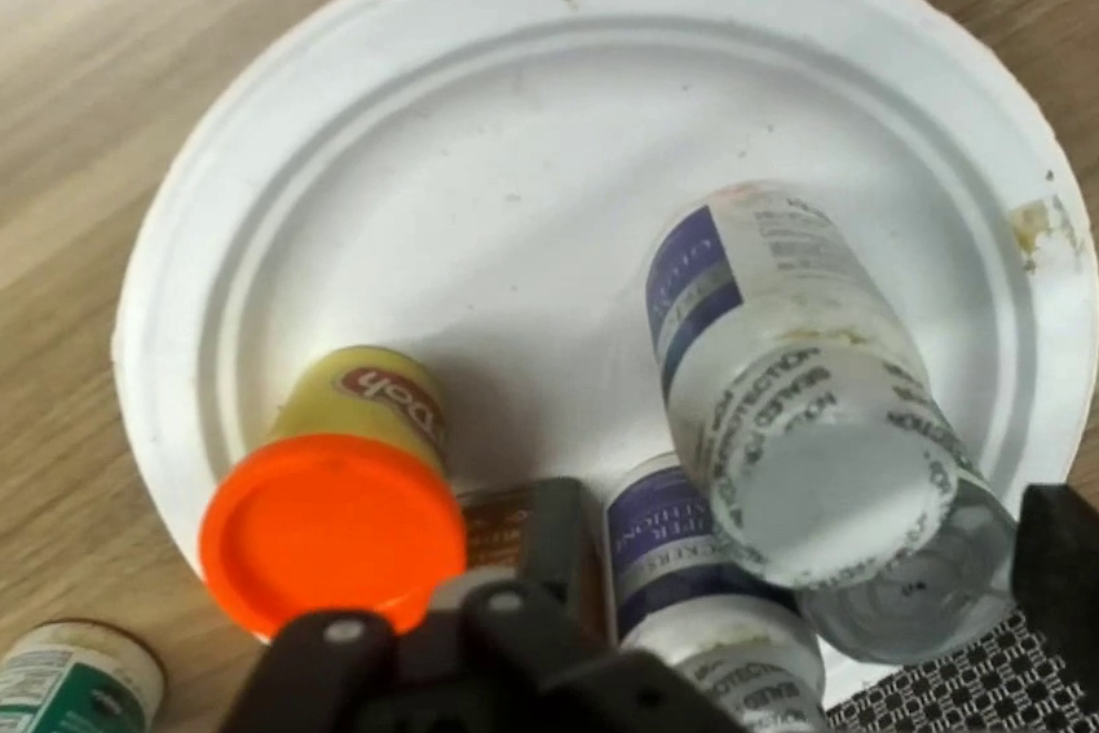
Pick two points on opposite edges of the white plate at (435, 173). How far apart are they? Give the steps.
Real size: about 19.1 cm
Opposite edges: (128, 271), (1077, 188)
Size in the image = sqrt((1077 - 128)^2 + (271 - 188)^2) = 953 px
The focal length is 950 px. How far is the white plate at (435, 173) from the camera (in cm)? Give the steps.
Depth = focal length * real size / size in the image = 950 * 19.1 / 953 = 19.0 cm
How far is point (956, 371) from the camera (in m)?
0.225
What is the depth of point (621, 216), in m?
0.208
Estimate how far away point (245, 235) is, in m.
0.190
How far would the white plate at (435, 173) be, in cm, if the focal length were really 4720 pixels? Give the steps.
Depth = focal length * real size / size in the image = 4720 * 19.1 / 953 = 94.6 cm
